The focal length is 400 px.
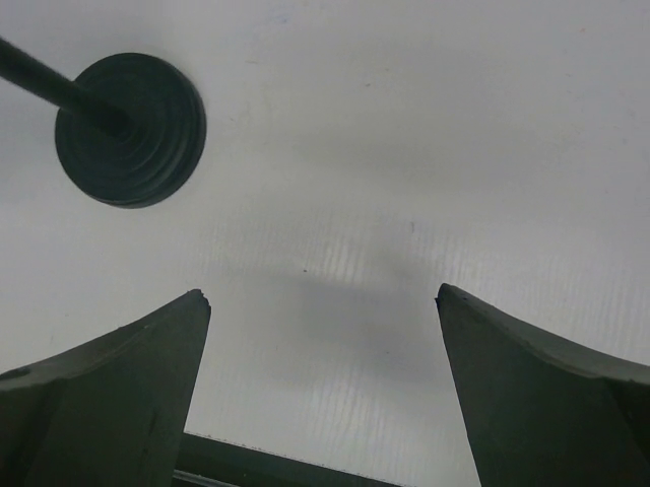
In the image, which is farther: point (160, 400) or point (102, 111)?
point (102, 111)

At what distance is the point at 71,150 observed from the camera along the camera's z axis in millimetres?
287

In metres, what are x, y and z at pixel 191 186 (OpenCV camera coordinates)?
(-0.097, -0.045, 0.283)

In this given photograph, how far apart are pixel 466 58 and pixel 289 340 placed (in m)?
0.221

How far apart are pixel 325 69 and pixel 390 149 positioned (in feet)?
0.240

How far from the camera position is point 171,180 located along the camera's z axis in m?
0.277

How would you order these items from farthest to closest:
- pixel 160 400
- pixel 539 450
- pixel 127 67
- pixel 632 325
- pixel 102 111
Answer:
pixel 127 67, pixel 102 111, pixel 632 325, pixel 160 400, pixel 539 450

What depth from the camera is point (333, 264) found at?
266 millimetres

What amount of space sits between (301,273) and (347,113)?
0.114 meters

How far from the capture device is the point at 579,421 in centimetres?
6.7

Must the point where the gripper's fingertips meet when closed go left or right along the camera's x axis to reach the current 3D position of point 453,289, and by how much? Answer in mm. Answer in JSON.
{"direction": "right", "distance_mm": 46}

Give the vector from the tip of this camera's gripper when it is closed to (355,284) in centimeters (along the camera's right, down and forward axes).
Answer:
(2.1, 0.6, 11.3)

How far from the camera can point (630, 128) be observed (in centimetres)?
24.2

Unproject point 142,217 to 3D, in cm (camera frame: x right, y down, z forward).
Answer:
(-13.4, -2.3, 28.8)

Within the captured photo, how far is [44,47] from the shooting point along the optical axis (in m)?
0.308

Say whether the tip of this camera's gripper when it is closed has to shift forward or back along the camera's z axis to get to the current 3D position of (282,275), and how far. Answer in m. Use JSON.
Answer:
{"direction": "forward", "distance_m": 0.121}

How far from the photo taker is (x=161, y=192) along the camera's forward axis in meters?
0.280

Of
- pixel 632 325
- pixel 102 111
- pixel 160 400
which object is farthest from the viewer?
pixel 102 111

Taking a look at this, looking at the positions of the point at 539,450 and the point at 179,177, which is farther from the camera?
the point at 179,177

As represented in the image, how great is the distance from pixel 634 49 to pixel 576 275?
0.477 ft

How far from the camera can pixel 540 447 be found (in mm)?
79

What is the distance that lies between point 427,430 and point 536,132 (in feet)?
0.666

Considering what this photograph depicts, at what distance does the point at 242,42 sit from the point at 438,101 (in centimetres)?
14.6

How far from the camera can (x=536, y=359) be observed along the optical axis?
8.0 cm

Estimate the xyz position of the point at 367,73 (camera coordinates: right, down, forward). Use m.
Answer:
(0.028, -0.119, 0.269)

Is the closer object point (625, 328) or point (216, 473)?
point (625, 328)

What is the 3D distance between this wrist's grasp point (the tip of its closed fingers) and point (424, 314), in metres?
0.126
